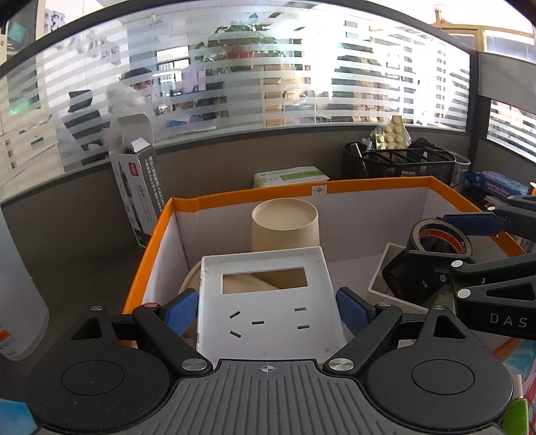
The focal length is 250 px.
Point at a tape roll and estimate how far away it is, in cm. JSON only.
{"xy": [439, 239], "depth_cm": 16.7}
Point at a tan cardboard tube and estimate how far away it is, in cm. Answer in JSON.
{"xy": [285, 228], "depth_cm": 18.6}
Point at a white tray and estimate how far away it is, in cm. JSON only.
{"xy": [382, 286], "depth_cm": 20.6}
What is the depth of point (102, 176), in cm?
27.5
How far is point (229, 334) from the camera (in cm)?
13.0
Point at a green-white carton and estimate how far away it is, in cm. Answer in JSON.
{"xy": [290, 176], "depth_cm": 33.2}
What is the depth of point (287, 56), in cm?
27.2
